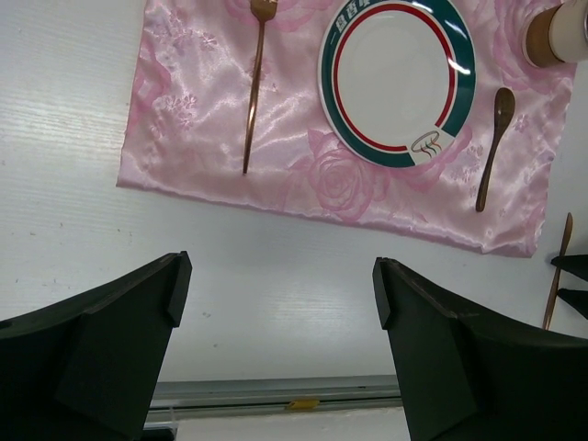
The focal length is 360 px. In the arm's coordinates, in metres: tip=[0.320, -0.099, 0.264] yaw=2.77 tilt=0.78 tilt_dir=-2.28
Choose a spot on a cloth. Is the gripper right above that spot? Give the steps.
Cloth: pixel (182, 151)
Where the gripper would land: (217, 204)
Gap right in the picture: about -0.033 m
Gap up in the picture: about 0.055 m
Picture right, in the arm's axes = (cos(yaw), sin(yaw)) = (cos(2.77), sin(2.77)) = (-0.932, 0.363)
Picture up, in the arm's axes = (-sin(yaw), cos(yaw)) = (-0.363, -0.932)
Move = gap right * picture right + gap up * picture up = -0.033 * (-0.932, 0.363) + 0.055 * (-0.363, -0.932) = (0.011, -0.063) m
New position = tip + move = (0.320, -0.099) + (0.011, -0.063) = (0.331, -0.162) m
Distance to move = sqrt(0.011^2 + (-0.063)^2) = 0.064 m
Lined up (within 0.02 m)? 0.064 >= 0.02, so no
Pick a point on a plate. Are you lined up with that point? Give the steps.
Plate: pixel (397, 62)
Where the gripper would land: (217, 204)
Gap right in the picture: about 0.205 m
Gap up in the picture: about 0.159 m
Picture right, in the arm's axes = (cos(yaw), sin(yaw)) = (cos(2.77), sin(2.77)) = (-0.932, 0.363)
Picture up, in the arm's axes = (-sin(yaw), cos(yaw)) = (-0.363, -0.932)
Move = gap right * picture right + gap up * picture up = 0.205 * (-0.932, 0.363) + 0.159 * (-0.363, -0.932) = (-0.249, -0.074) m
New position = tip + move = (0.320, -0.099) + (-0.249, -0.074) = (0.071, -0.173) m
Distance to move = sqrt((-0.249)^2 + (-0.074)^2) = 0.260 m
Lined up (within 0.02 m)? 0.260 >= 0.02, so no
